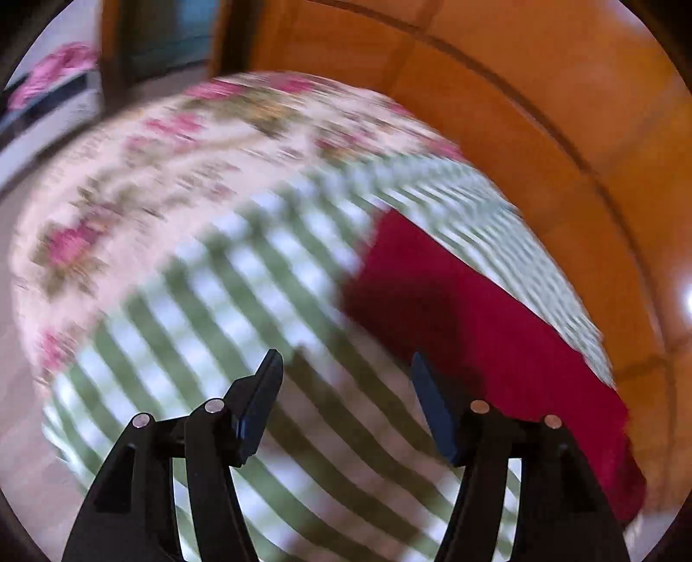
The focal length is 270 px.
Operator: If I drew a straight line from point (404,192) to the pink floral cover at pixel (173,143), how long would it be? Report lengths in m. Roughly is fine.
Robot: 0.21 meters
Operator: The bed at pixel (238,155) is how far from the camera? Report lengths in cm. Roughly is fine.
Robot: 18 centimeters
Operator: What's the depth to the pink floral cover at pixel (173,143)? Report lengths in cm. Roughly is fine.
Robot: 16 centimeters
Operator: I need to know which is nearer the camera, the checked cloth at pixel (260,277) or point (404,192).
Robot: the checked cloth at pixel (260,277)
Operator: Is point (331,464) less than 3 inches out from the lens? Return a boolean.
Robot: false
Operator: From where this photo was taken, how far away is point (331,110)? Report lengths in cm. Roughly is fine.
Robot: 26 centimeters
